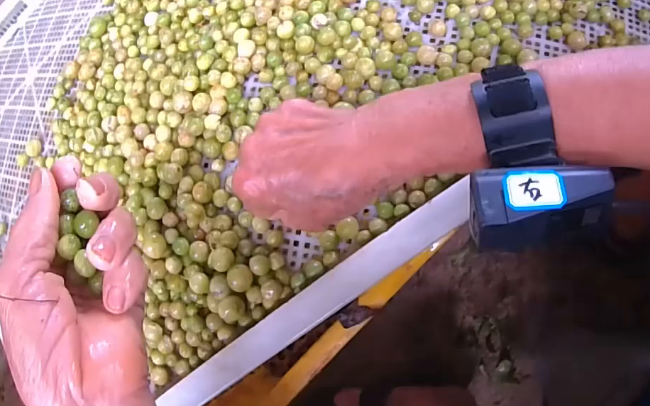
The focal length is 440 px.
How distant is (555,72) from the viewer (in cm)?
18.9

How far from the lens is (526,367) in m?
0.572

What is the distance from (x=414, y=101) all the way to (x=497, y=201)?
2.98 inches

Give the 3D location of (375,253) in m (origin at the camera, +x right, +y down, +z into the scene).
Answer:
(0.034, 0.034, 0.291)

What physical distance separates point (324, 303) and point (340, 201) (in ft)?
0.283

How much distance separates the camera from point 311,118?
0.265 metres

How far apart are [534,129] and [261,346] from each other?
0.229 meters

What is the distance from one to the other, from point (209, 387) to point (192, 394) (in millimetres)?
18

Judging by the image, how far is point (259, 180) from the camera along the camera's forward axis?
256 millimetres

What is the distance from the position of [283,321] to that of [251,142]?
0.125 m

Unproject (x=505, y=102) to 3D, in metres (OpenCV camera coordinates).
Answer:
(0.084, -0.049, 0.192)

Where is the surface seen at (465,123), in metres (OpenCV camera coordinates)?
(0.069, -0.040, 0.208)

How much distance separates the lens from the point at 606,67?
175 mm

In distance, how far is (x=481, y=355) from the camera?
594 millimetres

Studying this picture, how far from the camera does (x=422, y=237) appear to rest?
0.940 ft

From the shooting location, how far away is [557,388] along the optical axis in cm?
49.1

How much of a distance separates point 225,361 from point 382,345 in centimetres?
37.9

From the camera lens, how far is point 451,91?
217mm
